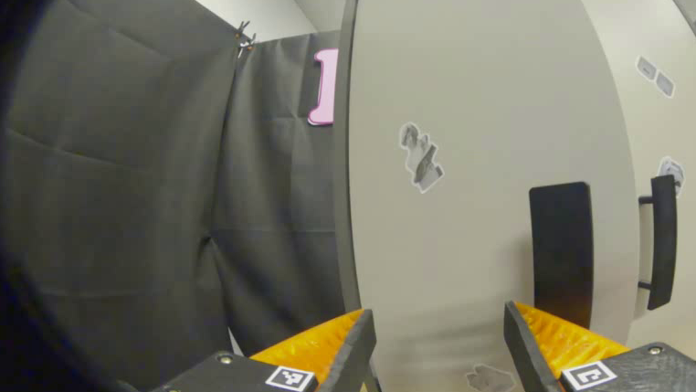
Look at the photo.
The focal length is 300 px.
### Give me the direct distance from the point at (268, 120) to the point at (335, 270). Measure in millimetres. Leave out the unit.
603

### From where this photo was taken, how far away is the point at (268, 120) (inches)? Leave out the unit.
38.4

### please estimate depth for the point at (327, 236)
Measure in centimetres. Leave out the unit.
85.6

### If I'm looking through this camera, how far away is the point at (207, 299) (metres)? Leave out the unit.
0.819

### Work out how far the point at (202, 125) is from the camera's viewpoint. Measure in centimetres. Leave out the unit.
91.9

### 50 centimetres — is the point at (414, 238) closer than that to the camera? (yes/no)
yes

